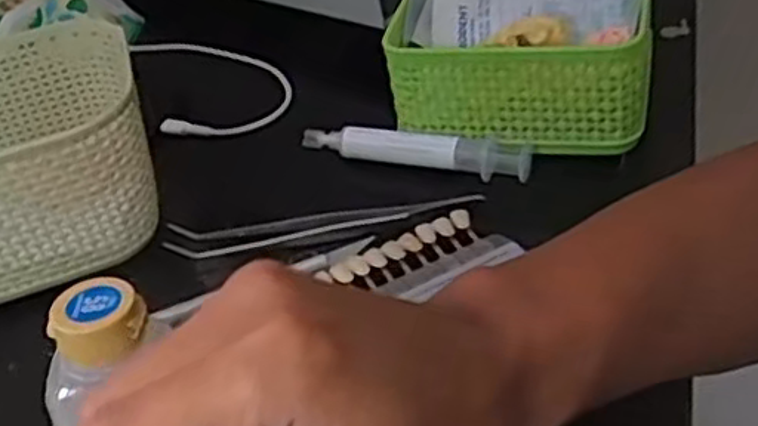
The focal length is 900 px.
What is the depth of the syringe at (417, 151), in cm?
48.6
